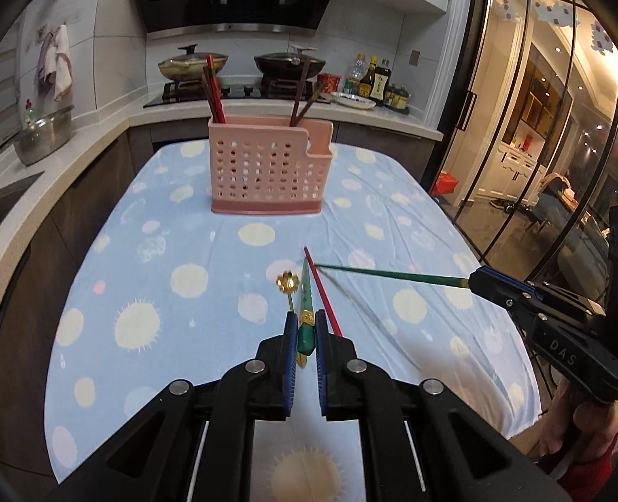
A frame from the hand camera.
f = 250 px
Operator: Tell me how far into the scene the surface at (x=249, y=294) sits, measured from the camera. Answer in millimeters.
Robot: 280 millimeters.
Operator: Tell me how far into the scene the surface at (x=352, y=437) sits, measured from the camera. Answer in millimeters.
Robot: 181 millimeters.
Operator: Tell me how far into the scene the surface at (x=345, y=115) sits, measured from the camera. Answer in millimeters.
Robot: 831 millimeters.
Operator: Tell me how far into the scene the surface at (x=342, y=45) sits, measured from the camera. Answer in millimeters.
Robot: 1044 millimeters.
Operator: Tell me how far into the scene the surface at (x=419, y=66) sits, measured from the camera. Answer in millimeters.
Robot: 958 millimeters.
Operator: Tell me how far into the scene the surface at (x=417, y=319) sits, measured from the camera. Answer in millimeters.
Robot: 293 millimeters.
